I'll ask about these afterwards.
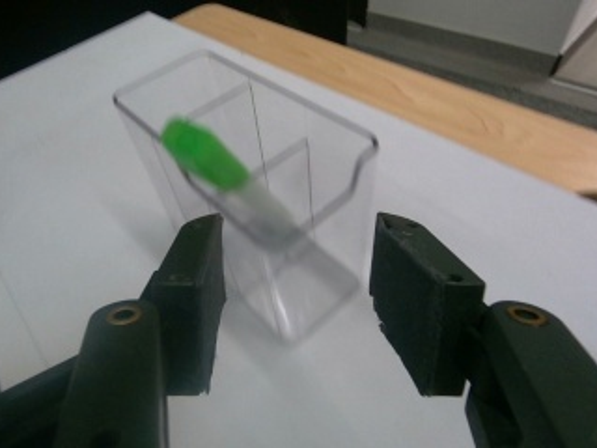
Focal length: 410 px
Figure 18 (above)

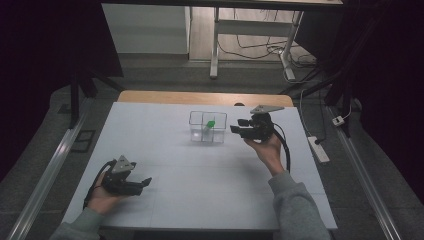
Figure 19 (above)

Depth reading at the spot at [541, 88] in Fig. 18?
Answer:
approximately 55.8 inches
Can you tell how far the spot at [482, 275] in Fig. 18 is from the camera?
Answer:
approximately 9.4 inches
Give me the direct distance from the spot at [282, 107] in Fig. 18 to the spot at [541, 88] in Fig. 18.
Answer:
approximately 59.9 inches
